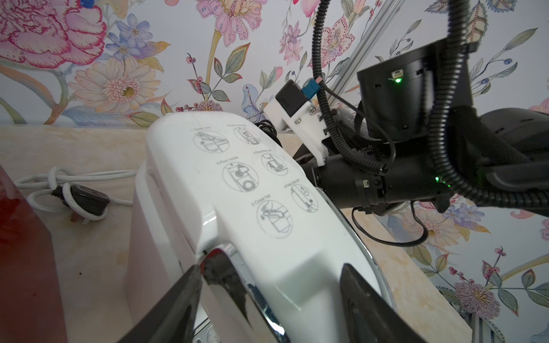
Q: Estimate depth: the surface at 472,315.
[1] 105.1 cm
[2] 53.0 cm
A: [2] 53.0 cm
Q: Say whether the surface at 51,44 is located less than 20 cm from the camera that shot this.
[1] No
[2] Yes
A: [1] No
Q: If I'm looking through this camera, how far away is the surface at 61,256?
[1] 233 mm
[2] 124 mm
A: [1] 233 mm
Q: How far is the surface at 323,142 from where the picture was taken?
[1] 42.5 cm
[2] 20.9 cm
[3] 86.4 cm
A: [2] 20.9 cm
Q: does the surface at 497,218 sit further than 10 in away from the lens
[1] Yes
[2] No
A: [1] Yes
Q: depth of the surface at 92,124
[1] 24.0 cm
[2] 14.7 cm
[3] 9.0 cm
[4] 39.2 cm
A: [4] 39.2 cm
